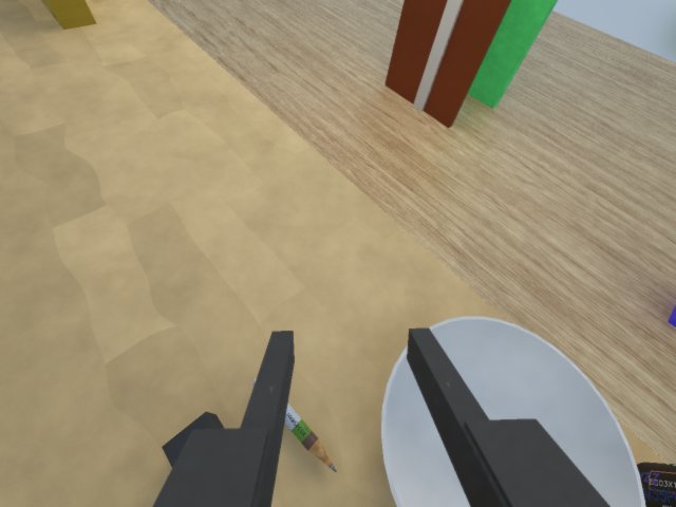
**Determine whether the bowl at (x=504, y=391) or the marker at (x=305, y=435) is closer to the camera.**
The marker

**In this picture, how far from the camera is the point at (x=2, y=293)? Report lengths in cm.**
29.7 centimeters

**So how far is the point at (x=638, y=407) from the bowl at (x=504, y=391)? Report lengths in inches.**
48.9 inches

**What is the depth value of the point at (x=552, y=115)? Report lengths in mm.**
2033 millimeters

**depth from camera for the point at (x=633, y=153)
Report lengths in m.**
1.883 meters

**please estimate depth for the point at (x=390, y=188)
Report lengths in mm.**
1499 millimeters

